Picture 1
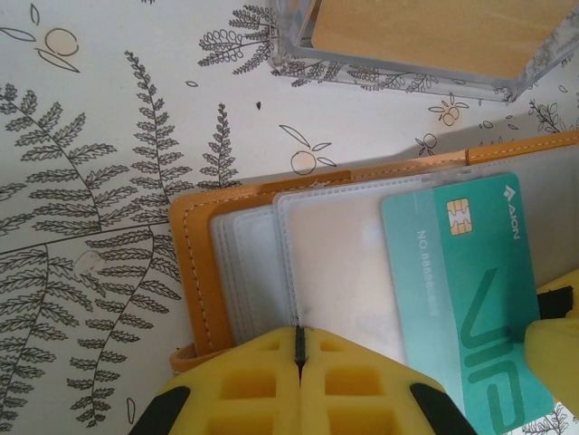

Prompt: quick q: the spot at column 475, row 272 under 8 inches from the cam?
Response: yes

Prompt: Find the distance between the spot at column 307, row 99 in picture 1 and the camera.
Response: approx. 5 inches

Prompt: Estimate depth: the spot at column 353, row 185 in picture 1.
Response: approx. 4 inches

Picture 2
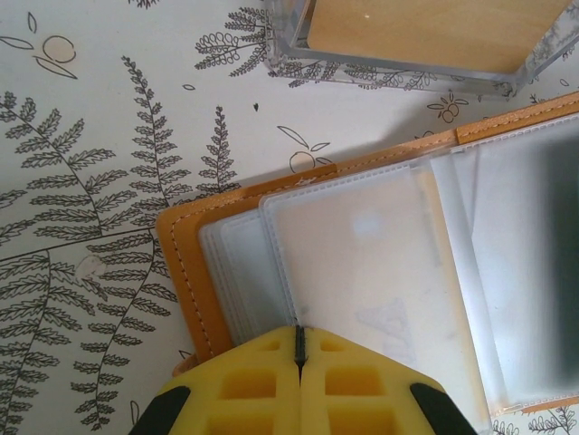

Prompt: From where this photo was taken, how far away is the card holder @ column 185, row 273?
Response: approx. 4 inches

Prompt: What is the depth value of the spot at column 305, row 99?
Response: approx. 5 inches

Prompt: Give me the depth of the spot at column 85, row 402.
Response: approx. 4 inches

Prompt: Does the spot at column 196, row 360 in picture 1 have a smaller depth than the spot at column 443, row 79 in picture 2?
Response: yes

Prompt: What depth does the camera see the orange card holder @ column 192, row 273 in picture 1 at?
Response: approx. 4 inches

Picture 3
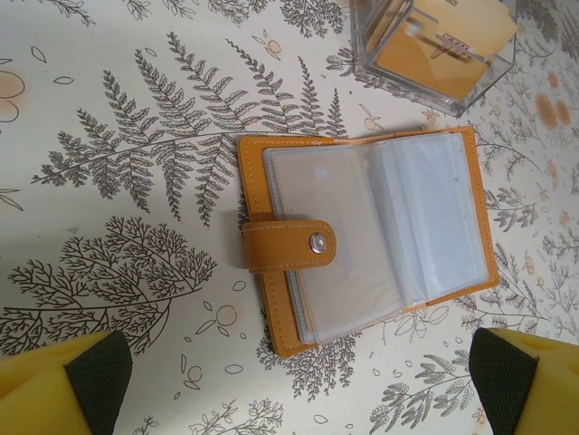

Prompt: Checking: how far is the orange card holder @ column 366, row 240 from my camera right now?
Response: approx. 7 inches

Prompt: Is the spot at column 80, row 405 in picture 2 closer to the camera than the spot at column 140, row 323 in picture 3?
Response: yes

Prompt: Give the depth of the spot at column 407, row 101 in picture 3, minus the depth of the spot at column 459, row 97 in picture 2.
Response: 4 inches

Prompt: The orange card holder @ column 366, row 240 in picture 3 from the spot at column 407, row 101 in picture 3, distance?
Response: approx. 5 inches

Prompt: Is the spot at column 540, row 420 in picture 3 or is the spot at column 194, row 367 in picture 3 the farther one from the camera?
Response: the spot at column 194, row 367 in picture 3

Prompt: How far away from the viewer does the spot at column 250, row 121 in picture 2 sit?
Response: approx. 4 inches

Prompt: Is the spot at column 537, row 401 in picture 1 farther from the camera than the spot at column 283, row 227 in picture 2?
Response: yes

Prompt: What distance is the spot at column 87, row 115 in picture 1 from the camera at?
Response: approx. 4 inches

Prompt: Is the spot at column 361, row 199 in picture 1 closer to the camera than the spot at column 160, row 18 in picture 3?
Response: yes

